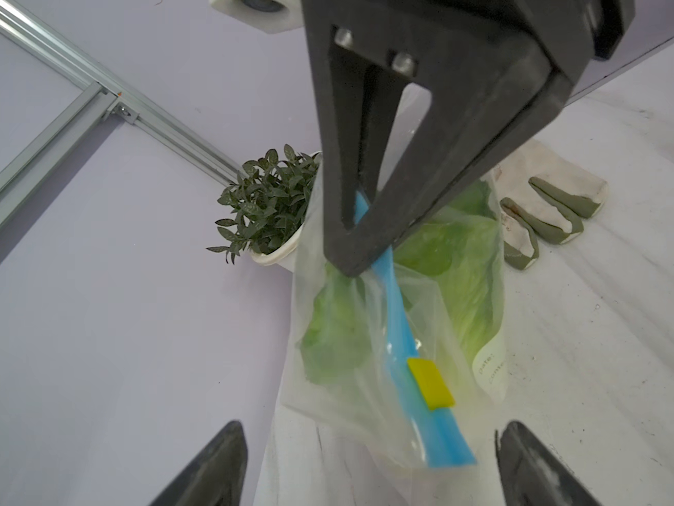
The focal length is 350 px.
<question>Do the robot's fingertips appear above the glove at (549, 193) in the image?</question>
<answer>No.</answer>
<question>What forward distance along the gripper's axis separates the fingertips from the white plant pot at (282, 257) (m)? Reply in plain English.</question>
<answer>Only counting the approach direction, the white plant pot at (282, 257) is forward of the fingertip plane by 0.306 m.</answer>
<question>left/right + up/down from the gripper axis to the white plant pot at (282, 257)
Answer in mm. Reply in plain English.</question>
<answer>To center the white plant pot at (282, 257) on the tool axis, the gripper moves 117 mm to the left and 113 mm down.</answer>
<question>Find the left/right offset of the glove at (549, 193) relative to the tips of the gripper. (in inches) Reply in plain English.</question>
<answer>Lining my fingers up with the glove at (549, 193) takes a sideways move of 6.9 in to the right.</answer>
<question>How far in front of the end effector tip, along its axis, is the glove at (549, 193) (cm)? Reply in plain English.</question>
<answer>Only counting the approach direction, the glove at (549, 193) is forward of the fingertip plane by 27.8 cm.</answer>
